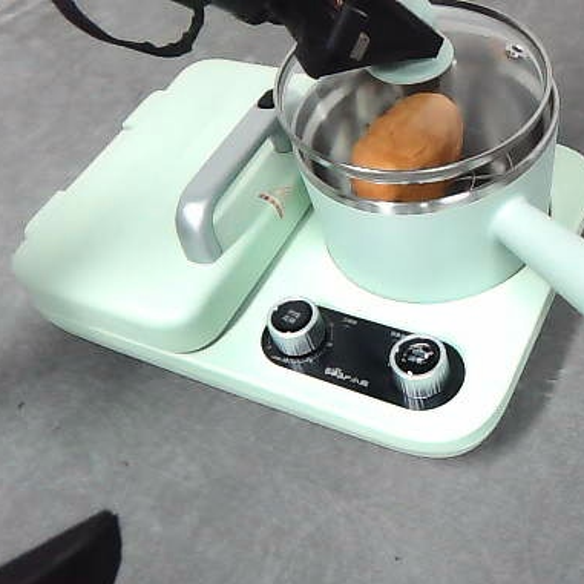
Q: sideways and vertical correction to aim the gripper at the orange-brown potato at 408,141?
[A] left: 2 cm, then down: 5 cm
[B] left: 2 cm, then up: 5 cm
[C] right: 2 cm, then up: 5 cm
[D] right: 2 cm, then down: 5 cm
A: C
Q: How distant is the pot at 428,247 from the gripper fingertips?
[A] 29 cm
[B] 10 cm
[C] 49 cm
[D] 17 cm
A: A
